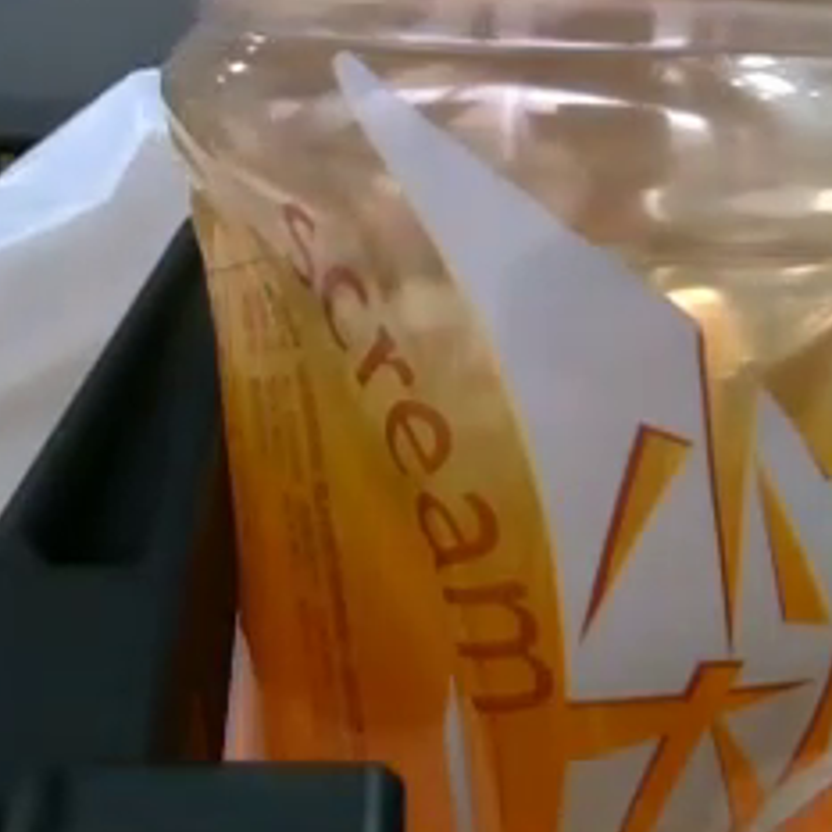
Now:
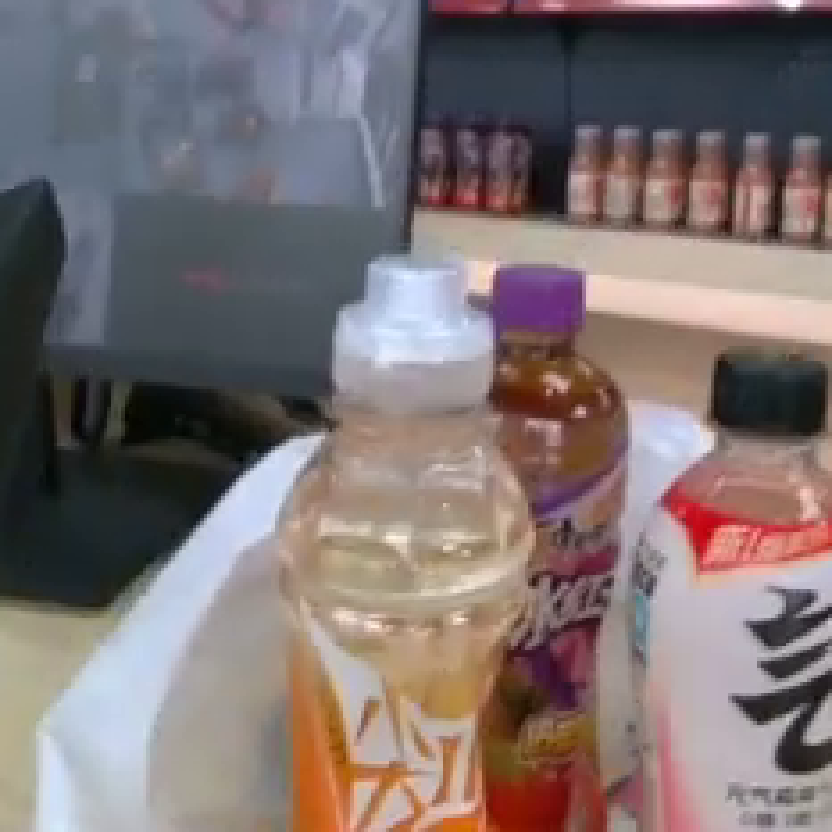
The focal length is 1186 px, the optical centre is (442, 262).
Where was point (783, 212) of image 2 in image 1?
hidden
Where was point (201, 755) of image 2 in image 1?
out of view
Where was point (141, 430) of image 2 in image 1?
hidden
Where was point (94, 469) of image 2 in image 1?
out of view
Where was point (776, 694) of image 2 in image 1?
out of view
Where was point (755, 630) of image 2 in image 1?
out of view
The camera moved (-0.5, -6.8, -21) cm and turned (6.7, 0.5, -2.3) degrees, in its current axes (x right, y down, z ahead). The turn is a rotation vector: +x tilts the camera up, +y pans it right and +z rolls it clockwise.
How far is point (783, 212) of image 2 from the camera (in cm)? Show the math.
Match in image 1: hidden, so can't triangulate
Depth by eye ≈ 200.0 cm
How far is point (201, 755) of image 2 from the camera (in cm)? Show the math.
Match in image 1: out of view, so can't triangulate
Depth by eye ≈ 37.4 cm
